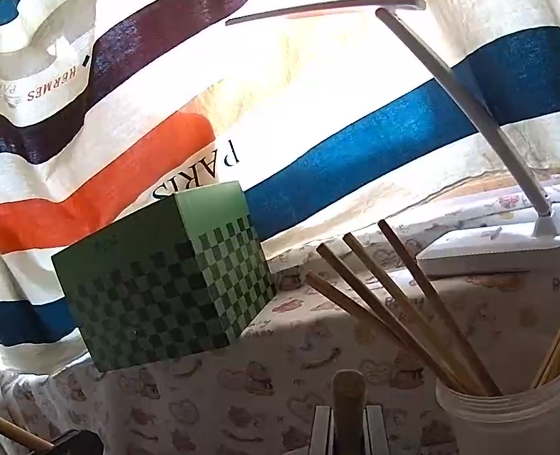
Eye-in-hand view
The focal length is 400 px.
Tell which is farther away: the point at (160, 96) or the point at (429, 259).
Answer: The point at (160, 96).
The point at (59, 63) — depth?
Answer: About 46.2 centimeters.
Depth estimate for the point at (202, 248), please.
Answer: About 32.4 centimeters.
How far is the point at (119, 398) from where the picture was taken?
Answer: About 39.5 centimeters.
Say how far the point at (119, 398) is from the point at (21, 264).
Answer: About 20.8 centimeters.
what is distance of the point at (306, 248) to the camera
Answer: About 43.0 centimeters.
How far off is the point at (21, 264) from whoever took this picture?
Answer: About 43.0 centimeters.
